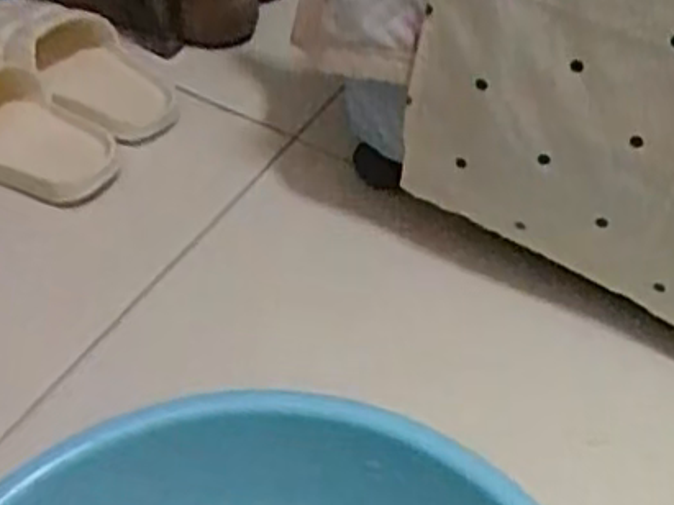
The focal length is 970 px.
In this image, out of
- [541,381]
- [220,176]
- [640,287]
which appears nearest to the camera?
[640,287]

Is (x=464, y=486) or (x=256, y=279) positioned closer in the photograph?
(x=464, y=486)

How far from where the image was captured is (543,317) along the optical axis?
792 mm

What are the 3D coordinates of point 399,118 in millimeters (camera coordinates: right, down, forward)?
(49, -105, 762)

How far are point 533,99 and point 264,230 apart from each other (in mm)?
315

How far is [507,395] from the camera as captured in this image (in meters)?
0.84

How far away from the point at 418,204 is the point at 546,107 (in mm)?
160

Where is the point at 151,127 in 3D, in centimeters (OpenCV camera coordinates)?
(-16.7, -11.3, 86.8)

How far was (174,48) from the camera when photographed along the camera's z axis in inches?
39.50

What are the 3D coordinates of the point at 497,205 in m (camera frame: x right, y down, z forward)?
(0.125, -0.036, 0.750)

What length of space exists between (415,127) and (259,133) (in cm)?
22.0

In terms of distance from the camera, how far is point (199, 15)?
0.97 meters

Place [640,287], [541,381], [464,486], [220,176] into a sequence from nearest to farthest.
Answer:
1. [464,486]
2. [640,287]
3. [541,381]
4. [220,176]

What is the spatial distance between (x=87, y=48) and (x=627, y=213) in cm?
53.0

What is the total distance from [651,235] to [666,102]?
0.362ft

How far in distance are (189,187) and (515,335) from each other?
33.1cm

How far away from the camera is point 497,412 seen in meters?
0.85

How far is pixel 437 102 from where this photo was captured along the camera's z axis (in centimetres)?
72.3

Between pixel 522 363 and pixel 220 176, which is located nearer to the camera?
pixel 522 363

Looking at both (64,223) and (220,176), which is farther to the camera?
(220,176)

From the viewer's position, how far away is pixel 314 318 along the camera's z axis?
921 millimetres

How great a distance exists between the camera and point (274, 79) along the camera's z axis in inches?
35.90

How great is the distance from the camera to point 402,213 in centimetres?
81.3
